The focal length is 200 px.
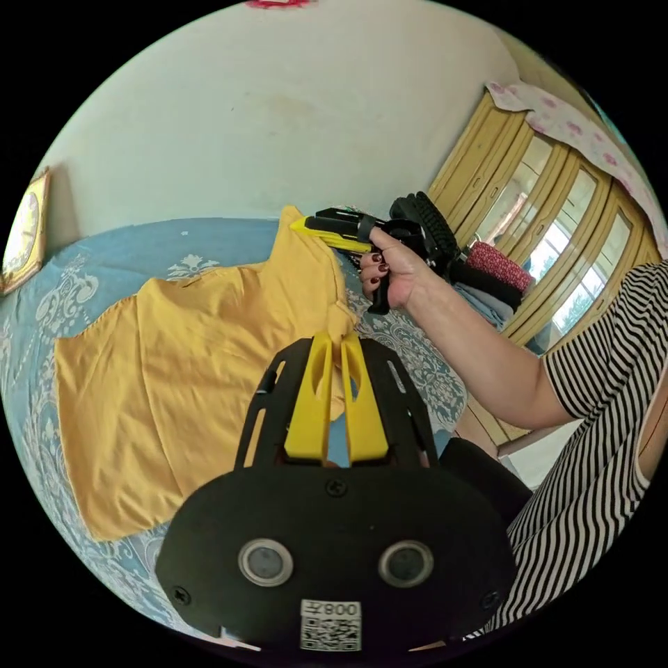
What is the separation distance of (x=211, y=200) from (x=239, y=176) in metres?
0.161

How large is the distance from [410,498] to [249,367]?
358 millimetres

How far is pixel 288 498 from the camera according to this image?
0.044 m

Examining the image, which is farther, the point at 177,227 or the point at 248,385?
the point at 177,227

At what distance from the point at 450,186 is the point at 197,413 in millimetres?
2040

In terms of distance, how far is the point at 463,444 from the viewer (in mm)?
427

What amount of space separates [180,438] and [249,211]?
99.3cm

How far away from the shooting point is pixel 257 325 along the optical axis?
41.2cm

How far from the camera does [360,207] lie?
3.851ft

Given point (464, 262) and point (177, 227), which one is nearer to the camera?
point (177, 227)

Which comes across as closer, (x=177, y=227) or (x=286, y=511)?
(x=286, y=511)

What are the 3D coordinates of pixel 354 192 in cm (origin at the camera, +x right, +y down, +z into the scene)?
(11.4, -95.1, 104.9)

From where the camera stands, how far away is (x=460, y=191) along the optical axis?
43.93 inches

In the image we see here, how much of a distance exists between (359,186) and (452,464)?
1467mm

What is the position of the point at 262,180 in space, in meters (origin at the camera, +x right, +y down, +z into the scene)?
(-0.351, -0.755, 0.703)

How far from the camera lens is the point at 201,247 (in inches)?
20.92

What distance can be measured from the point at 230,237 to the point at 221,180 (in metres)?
0.311

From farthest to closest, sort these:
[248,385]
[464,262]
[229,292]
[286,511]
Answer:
[464,262]
[229,292]
[248,385]
[286,511]

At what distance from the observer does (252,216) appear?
81.5cm

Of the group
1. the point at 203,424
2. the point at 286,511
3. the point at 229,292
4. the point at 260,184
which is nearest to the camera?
the point at 286,511

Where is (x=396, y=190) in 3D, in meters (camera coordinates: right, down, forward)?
(0.455, -1.147, 1.200)

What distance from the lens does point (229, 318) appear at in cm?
38.4

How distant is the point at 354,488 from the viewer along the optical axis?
1.84 inches
